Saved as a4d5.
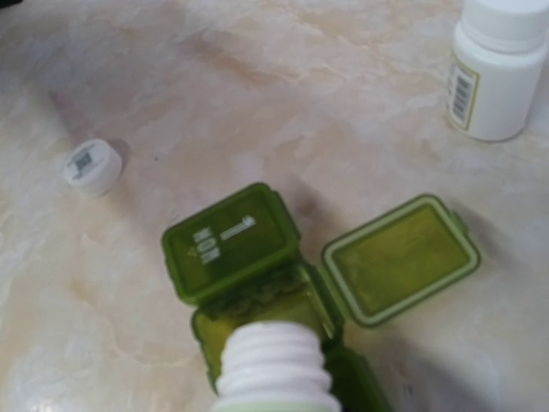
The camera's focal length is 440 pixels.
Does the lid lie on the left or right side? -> right
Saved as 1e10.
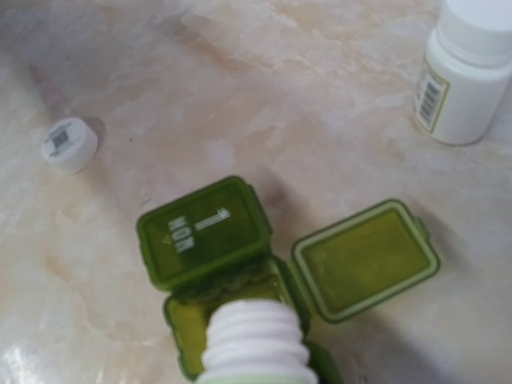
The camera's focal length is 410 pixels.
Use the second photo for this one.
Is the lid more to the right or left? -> right
